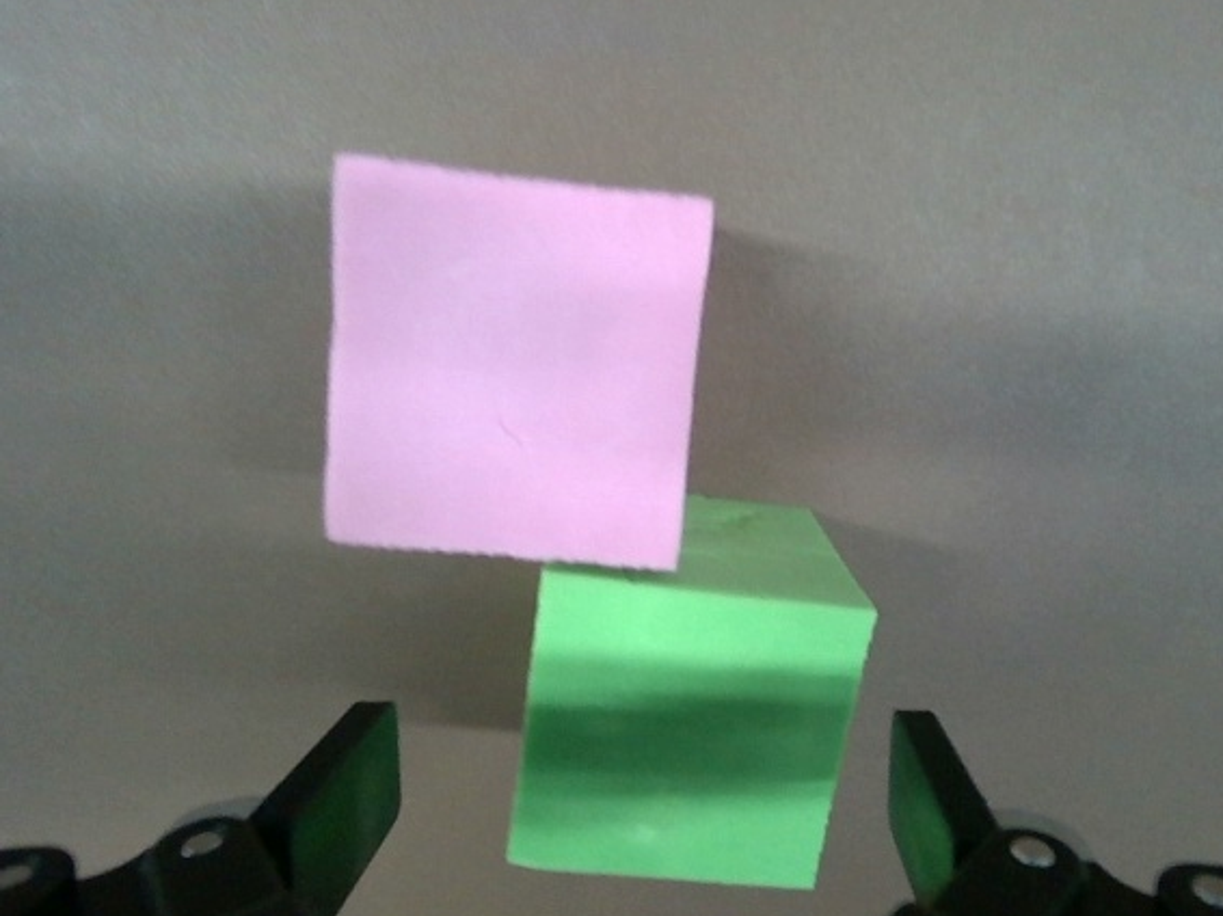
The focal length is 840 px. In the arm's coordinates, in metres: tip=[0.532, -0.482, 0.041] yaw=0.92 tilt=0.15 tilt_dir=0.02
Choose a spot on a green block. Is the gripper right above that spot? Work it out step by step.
Green block: pixel (694, 690)
Going straight down, the gripper lands at: (645, 751)
Gap right in the picture: about 0.008 m
Gap up in the picture: about 0.020 m
Picture right, in the arm's axes = (cos(yaw), sin(yaw)) = (cos(0.92), sin(0.92)) = (0.606, 0.796)
Picture up, in the arm's axes = (-sin(yaw), cos(yaw)) = (-0.796, 0.606)
Move = gap right * picture right + gap up * picture up = 0.008 * (0.606, 0.796) + 0.020 * (-0.796, 0.606) = (-0.011, 0.018) m
New position = tip + move = (0.532, -0.482) + (-0.011, 0.018) = (0.521, -0.464) m
Length of the move = sqrt((-0.011)^2 + 0.018^2) = 0.021 m
Lined up (within 0.02 m)? 0.021 >= 0.02, so no
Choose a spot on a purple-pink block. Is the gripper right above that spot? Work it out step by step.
Purple-pink block: pixel (515, 333)
Going straight down, the gripper lands at: (645, 751)
Gap right in the picture: about -0.019 m
Gap up in the picture: about 0.084 m
Picture right, in the arm's axes = (cos(yaw), sin(yaw)) = (cos(0.92), sin(0.92)) = (0.606, 0.796)
Picture up, in the arm's axes = (-sin(yaw), cos(yaw)) = (-0.796, 0.606)
Move = gap right * picture right + gap up * picture up = -0.019 * (0.606, 0.796) + 0.084 * (-0.796, 0.606) = (-0.078, 0.036) m
New position = tip + move = (0.532, -0.482) + (-0.078, 0.036) = (0.454, -0.446) m
Length of the move = sqrt((-0.078)^2 + 0.036^2) = 0.086 m
Lined up (within 0.02 m)? 0.086 >= 0.02, so no
